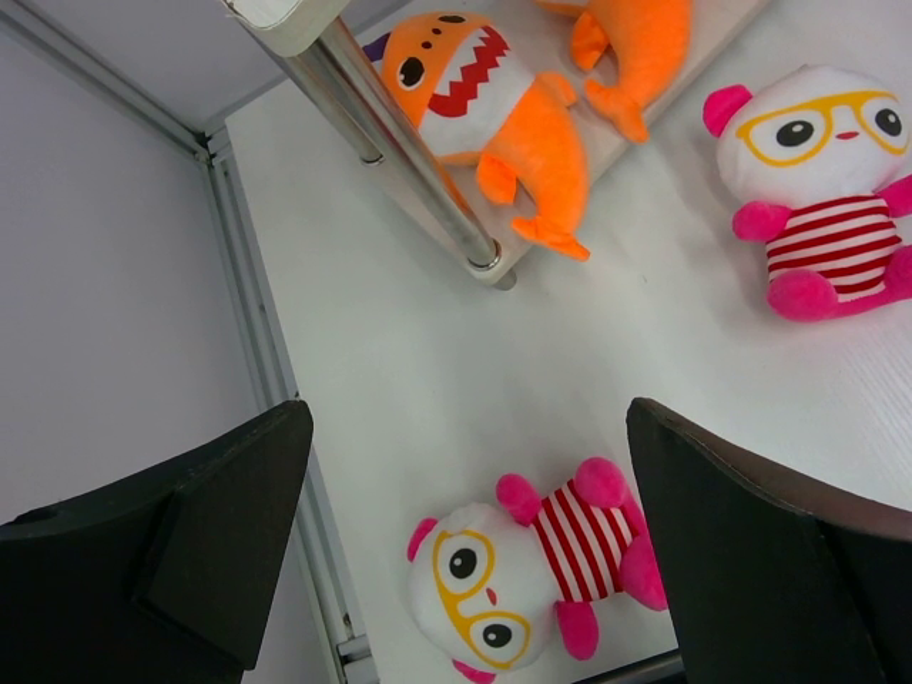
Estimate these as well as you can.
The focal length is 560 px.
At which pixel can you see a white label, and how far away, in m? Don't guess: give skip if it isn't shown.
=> skip
Is the shelf corner post located at (x=413, y=171) left or right of the gripper, and by how much? Don't guess: give skip if it isn't shown.
=> left 0.031m
